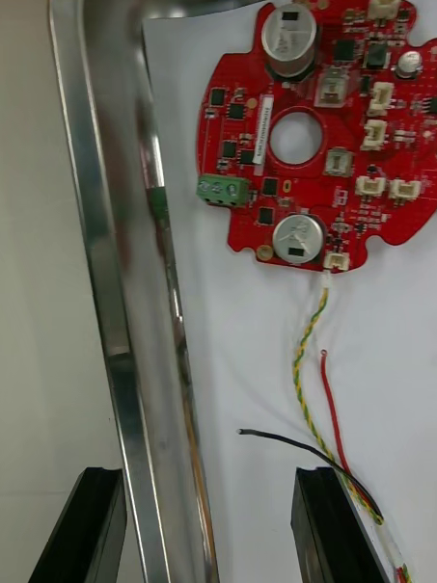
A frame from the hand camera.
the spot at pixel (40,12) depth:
137 mm
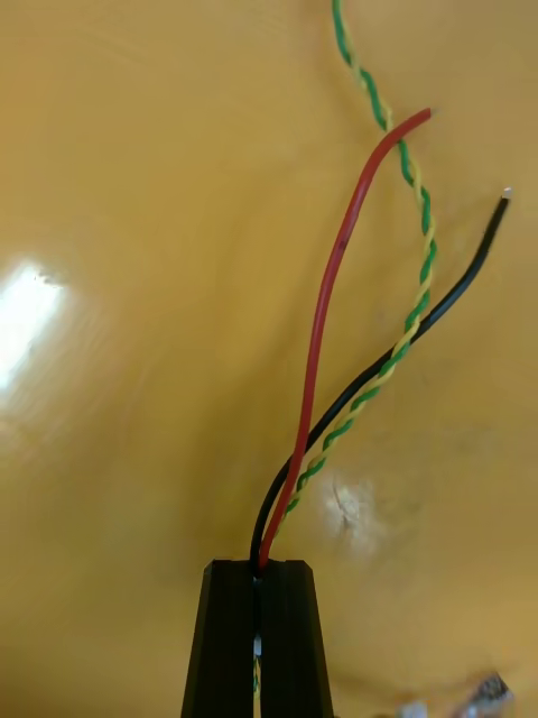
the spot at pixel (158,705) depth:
136 mm
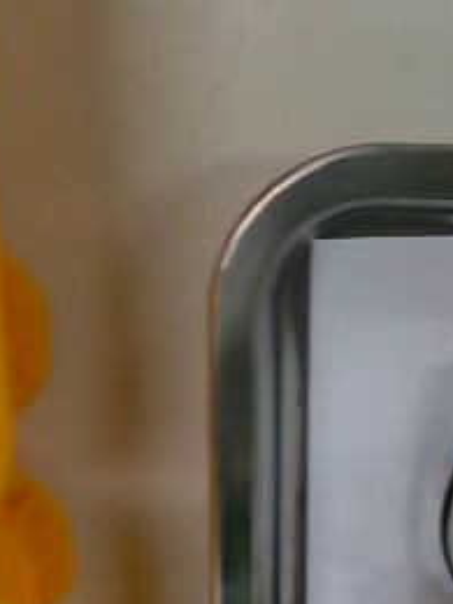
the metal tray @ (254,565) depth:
225 mm
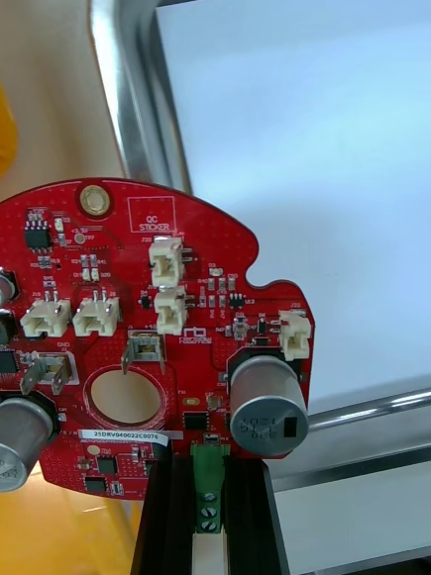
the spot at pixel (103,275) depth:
88 mm
